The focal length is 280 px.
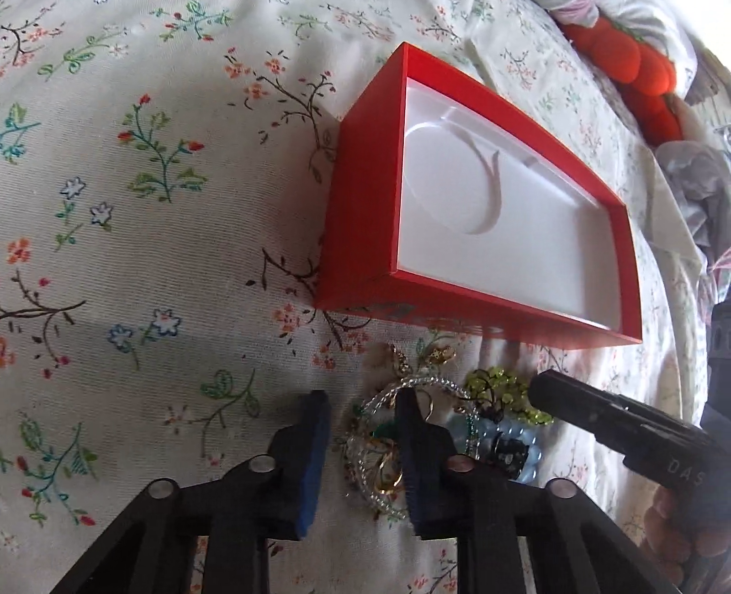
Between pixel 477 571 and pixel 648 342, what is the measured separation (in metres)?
0.42

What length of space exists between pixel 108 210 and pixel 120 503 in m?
0.10

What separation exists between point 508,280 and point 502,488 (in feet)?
0.28

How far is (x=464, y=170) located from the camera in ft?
0.42

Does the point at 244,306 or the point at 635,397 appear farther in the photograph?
the point at 635,397

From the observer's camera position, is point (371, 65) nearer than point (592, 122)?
Yes

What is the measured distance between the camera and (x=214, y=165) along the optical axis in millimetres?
107

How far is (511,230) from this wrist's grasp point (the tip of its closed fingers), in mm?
93

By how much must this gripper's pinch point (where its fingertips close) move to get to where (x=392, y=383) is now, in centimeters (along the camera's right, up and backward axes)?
(1.1, 0.4, -0.6)

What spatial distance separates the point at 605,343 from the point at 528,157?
113 mm

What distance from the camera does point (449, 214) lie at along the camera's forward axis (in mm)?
119

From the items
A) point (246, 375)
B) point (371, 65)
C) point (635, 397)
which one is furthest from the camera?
point (635, 397)

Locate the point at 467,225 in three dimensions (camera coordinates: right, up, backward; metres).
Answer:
(0.039, 0.032, -0.123)

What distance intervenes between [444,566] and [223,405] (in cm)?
13.3

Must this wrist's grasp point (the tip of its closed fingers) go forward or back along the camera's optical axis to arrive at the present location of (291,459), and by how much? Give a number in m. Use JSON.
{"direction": "back", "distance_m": 0.050}

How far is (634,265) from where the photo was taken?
0.525 ft

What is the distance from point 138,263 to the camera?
89mm

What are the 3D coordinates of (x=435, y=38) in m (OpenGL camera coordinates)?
(0.061, 0.239, -0.223)

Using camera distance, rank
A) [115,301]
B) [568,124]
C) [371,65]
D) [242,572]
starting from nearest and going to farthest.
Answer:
[242,572], [115,301], [371,65], [568,124]

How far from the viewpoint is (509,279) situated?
0.420 feet

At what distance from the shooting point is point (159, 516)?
0.05 metres

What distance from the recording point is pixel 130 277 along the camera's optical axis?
3.43 inches

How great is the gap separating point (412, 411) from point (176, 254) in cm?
9.1

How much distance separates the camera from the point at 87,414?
0.239ft

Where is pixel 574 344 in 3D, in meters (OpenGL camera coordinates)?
(0.123, -0.022, -0.171)

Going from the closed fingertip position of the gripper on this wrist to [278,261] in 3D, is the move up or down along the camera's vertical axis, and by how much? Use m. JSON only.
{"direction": "up", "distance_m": 0.051}

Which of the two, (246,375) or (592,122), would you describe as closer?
(246,375)
